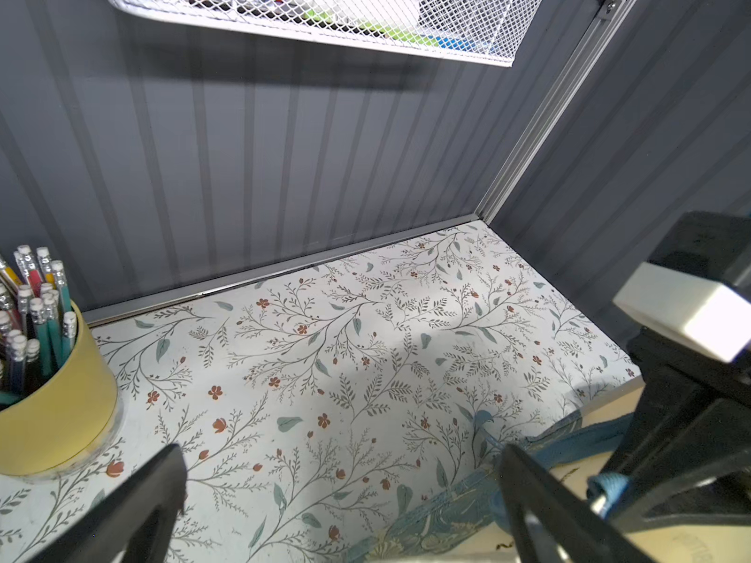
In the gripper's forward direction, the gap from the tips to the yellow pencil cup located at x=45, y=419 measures 11 cm.
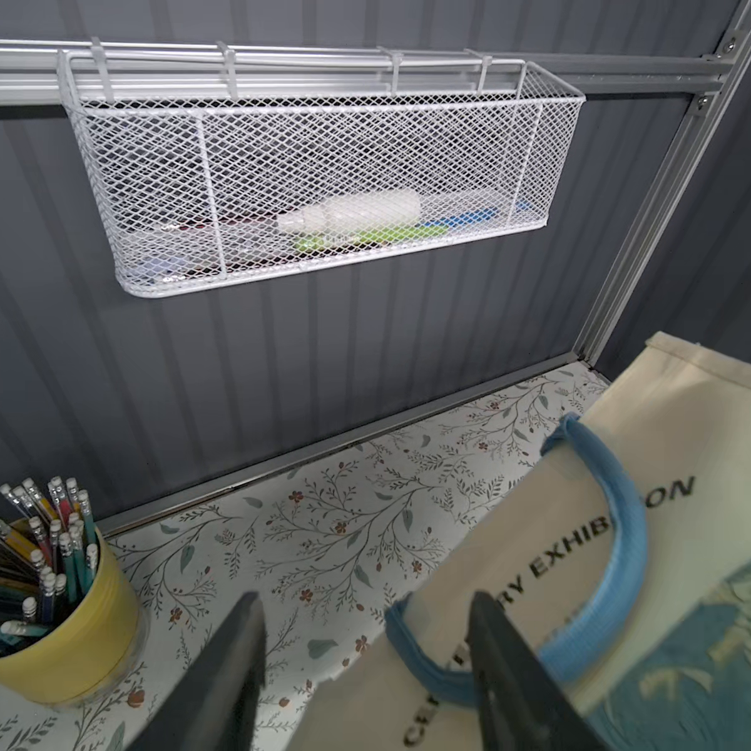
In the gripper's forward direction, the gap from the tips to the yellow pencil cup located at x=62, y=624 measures 14 cm.
